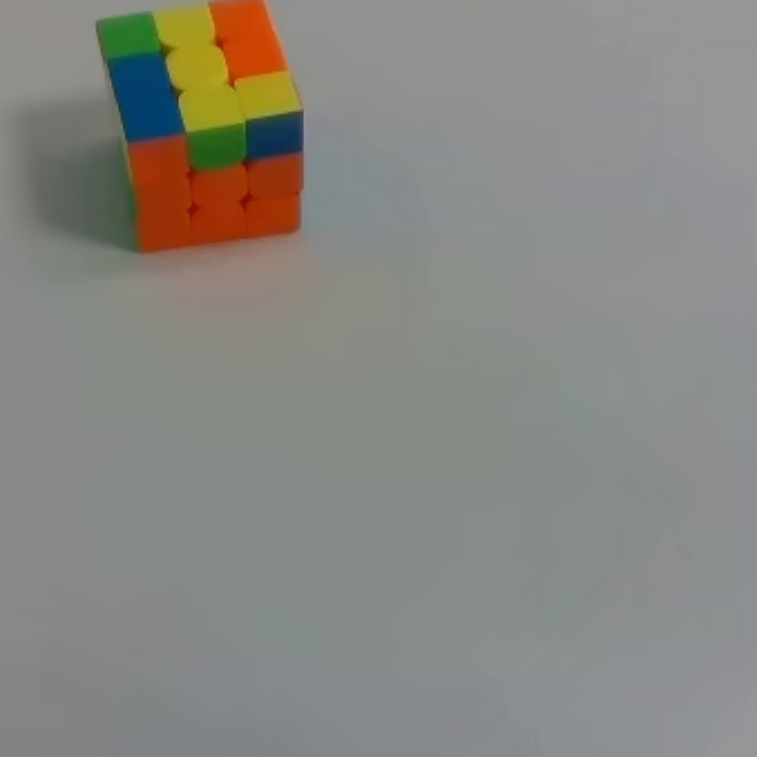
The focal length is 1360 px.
Horizontal alignment with the cube near (206, 106) requires moving which way, left or right?
The cube near (206, 106) lies to the gripper's left.
How far does the hand need to go straight ahead to be even with the cube near (206, 106) in mm?
Depth-wise, along the approach, the cube near (206, 106) lies in front of the fingers by 321 millimetres.
